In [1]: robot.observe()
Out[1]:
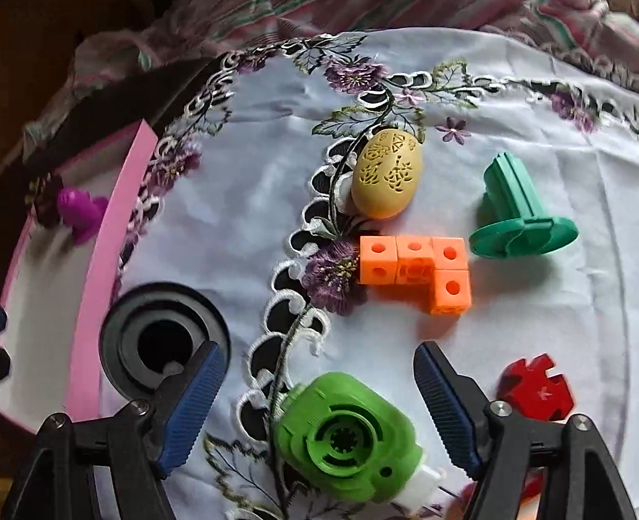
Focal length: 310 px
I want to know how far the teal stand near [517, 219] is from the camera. About 145 mm from the camera.
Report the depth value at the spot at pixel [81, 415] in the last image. Its depth is about 142 mm.
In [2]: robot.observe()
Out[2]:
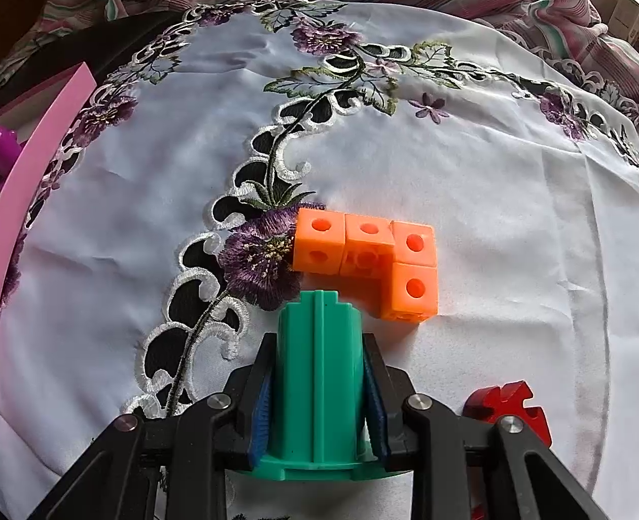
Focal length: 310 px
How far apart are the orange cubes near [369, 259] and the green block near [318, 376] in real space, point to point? roughly 56 mm
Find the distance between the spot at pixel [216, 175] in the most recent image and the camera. Roughly 162 mm.
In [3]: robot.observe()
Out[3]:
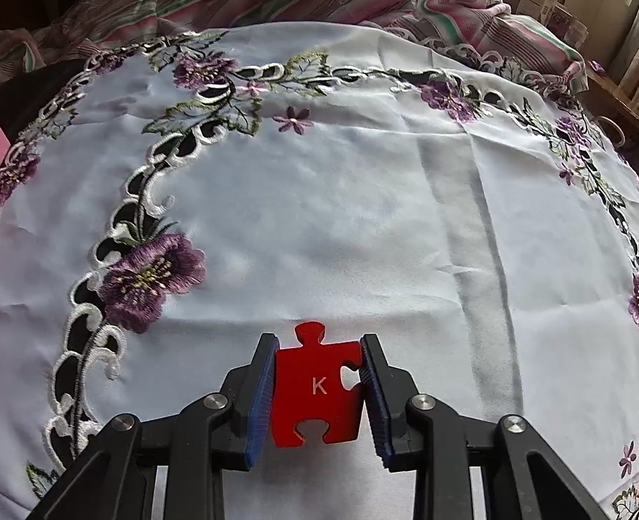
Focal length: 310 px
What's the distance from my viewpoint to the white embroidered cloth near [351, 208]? I'd estimate 180 mm.
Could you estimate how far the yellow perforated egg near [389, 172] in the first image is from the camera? About 185 mm.
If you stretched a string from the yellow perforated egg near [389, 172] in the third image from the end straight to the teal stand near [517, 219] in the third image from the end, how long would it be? Just about 83 mm.
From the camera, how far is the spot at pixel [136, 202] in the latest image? Its depth is about 165 mm.
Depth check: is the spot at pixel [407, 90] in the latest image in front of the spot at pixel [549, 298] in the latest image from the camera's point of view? no
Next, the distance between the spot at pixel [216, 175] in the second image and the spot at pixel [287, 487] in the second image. Around 157 mm, point to point.
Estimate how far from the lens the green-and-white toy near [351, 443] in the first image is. Around 116 mm.
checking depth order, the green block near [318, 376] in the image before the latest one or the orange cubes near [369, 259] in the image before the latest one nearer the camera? The green block is in front.
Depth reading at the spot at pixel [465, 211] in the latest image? The depth is 188 mm.
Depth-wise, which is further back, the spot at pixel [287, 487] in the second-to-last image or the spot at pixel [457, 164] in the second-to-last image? The spot at pixel [457, 164] in the second-to-last image is farther.
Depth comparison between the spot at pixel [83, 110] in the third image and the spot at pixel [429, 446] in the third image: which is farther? The spot at pixel [83, 110] in the third image sits farther back.
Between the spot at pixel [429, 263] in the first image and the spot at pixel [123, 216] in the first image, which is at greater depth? It would be the spot at pixel [123, 216] in the first image.
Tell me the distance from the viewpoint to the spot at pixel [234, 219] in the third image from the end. Roughly 220 mm from the viewpoint.
